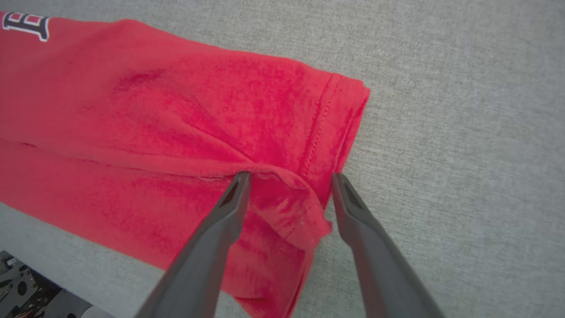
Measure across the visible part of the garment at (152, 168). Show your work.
Physical size ≈ 13.9 cm
Edges: (128, 254), (189, 40)
Size in pixels = sqrt((189 - 128)^2 + (254 - 40)^2) = 223 px
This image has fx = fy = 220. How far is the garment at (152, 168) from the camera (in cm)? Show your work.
Depth = focal length * physical size / size in pixels = 220 * 13.9 / 223 = 13.7 cm
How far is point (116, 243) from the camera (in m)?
0.136
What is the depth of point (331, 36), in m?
0.125
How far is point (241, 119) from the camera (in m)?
0.126
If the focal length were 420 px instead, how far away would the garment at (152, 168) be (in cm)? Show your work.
Depth = focal length * physical size / size in pixels = 420 * 13.9 / 223 = 26.2 cm
